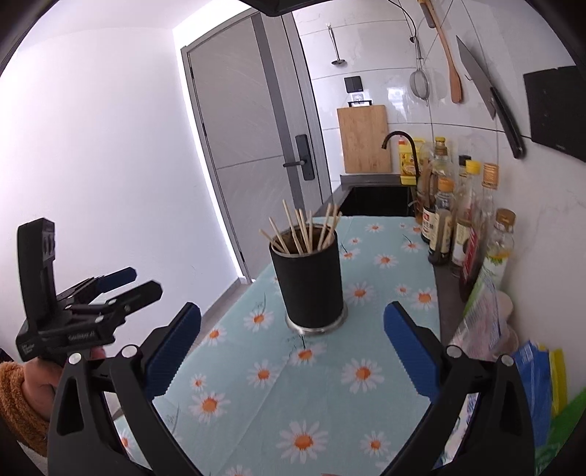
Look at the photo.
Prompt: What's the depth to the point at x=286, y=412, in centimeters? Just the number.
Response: 24.8

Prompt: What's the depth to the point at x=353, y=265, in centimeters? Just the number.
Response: 52.4

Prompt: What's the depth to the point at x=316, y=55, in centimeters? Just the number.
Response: 88.2

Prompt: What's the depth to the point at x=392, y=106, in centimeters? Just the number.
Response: 88.4

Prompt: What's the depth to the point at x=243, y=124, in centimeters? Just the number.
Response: 130.5

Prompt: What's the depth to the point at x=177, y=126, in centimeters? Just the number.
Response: 132.4

